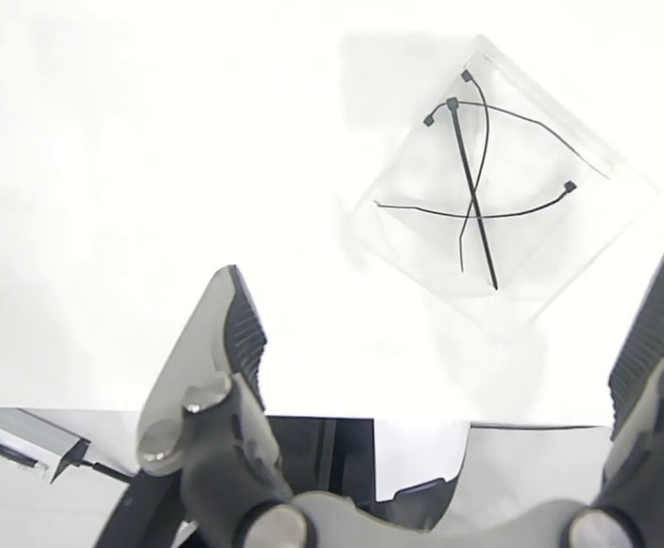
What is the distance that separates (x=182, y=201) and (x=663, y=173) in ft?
0.79

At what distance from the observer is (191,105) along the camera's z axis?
219mm

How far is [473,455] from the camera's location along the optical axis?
1.17 metres

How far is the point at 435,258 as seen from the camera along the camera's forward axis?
0.22 meters

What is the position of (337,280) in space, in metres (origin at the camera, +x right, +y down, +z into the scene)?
(0.006, 0.003, 0.241)

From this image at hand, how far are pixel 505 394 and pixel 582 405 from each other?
4.7cm

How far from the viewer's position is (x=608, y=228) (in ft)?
0.61

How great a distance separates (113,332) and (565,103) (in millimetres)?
282

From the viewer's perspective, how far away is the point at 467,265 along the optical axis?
0.22 metres

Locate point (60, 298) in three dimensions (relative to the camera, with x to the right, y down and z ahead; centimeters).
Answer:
(-14.6, 1.2, 29.4)

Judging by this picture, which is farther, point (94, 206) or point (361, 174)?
point (94, 206)

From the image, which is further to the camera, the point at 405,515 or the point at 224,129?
the point at 405,515

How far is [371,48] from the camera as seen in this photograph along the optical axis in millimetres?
183

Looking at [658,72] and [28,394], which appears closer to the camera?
[658,72]

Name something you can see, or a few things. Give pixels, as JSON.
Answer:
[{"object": "shallow clear tray", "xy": [521, 165]}]

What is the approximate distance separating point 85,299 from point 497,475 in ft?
3.99

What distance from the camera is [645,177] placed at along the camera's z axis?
170mm

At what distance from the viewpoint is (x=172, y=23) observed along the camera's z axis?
0.20m
